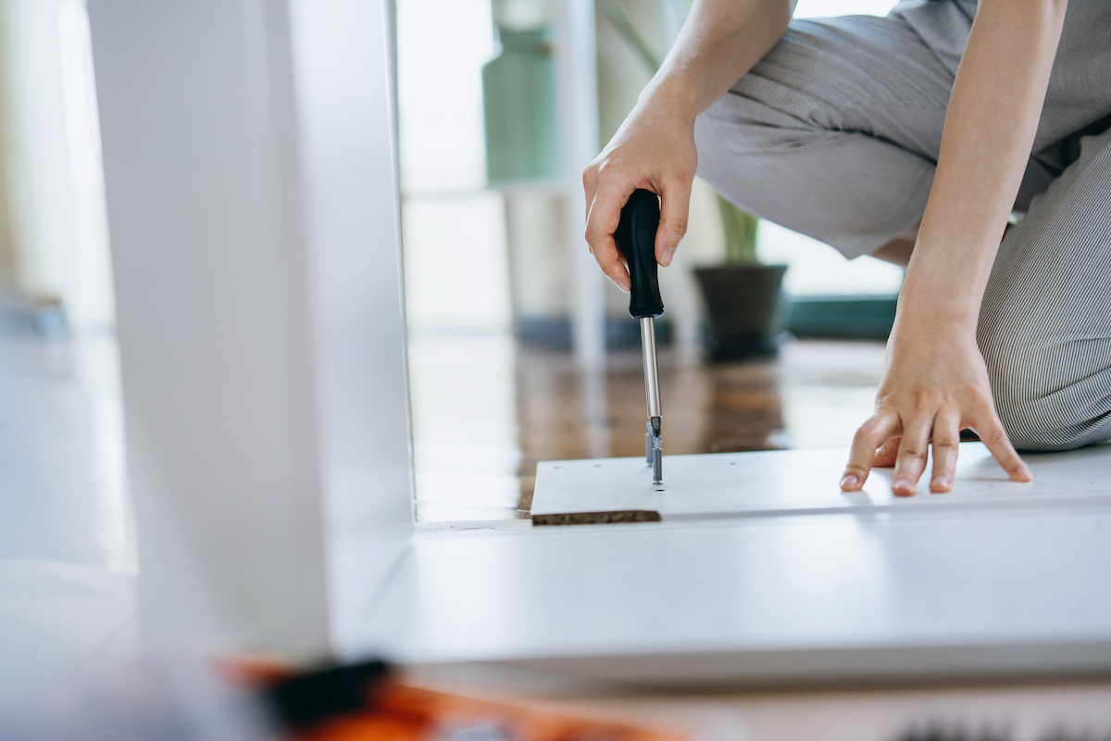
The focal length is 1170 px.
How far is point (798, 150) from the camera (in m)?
1.216
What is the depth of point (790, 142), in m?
1.214
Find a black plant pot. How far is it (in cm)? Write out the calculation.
Position in the image: (742, 310)
Edge pixels: (741, 359), (743, 266)
Size in the image = √((743 - 741)² + (359 - 266)²) = 93 px
True size ≈ 17.9 cm
Distance from the camera = focal length · true size / size in the image = 1170 · 17.9 / 93 = 225.2 cm
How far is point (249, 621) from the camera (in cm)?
66.0
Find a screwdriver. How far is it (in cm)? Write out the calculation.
Position in the image: (644, 307)
Edge pixels: (638, 189), (657, 483)
Size in the image = √((657 - 638)² + (483 - 189)²) = 295 px
True size ≈ 21.6 cm
Distance from the camera = focal length · true size / size in the image = 1170 · 21.6 / 295 = 85.7 cm
